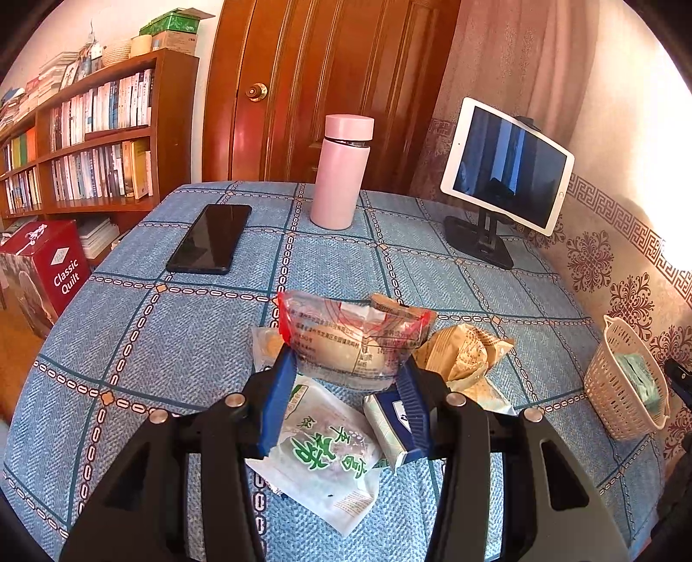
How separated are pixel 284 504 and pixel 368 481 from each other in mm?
52

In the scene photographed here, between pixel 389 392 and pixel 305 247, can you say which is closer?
pixel 389 392

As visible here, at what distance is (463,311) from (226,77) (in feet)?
3.31

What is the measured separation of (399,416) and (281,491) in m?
0.09

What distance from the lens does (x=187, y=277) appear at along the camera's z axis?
247mm

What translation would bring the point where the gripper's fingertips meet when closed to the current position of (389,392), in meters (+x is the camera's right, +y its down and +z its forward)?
(0.033, 0.041, 0.043)

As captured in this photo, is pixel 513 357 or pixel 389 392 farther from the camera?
pixel 513 357

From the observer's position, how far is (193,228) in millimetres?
306

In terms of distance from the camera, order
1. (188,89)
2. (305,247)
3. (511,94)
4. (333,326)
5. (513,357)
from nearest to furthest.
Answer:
(333,326) < (513,357) < (305,247) < (511,94) < (188,89)

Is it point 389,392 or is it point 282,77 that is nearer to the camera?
point 389,392

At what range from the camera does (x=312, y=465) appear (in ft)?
0.40

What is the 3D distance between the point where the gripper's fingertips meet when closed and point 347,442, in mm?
58

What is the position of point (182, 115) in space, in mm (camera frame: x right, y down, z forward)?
(-545, -570, 641)

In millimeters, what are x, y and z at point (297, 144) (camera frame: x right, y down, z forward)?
(-163, -498, 850)

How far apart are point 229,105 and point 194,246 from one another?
2.561 ft

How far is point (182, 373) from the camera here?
16.6 centimetres

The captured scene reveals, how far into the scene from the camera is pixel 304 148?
0.86m

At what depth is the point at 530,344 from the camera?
0.26 m

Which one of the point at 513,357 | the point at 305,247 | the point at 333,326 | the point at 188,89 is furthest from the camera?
the point at 188,89

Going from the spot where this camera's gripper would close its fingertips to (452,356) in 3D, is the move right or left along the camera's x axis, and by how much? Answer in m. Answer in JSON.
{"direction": "right", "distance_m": 0.073}

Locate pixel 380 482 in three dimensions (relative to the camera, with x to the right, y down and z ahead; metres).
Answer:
(0.024, 0.128, 0.135)

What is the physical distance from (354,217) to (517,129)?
31.9cm

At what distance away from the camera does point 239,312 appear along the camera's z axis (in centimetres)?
22.6

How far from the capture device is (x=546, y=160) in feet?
1.03

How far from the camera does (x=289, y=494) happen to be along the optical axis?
0.11 m

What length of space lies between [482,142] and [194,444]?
0.46m

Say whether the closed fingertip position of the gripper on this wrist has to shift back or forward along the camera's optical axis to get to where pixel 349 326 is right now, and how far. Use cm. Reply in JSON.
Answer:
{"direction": "back", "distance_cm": 2.8}
